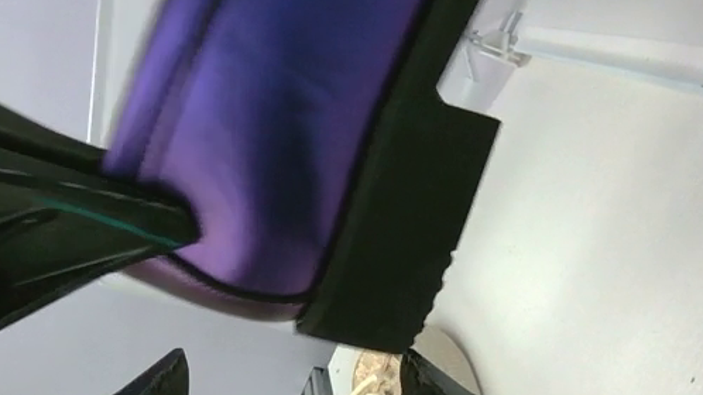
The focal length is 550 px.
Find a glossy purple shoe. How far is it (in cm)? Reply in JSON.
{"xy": [283, 105], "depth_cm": 13.2}
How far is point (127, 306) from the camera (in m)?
0.682
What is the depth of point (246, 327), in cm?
71.3
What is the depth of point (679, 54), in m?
0.264
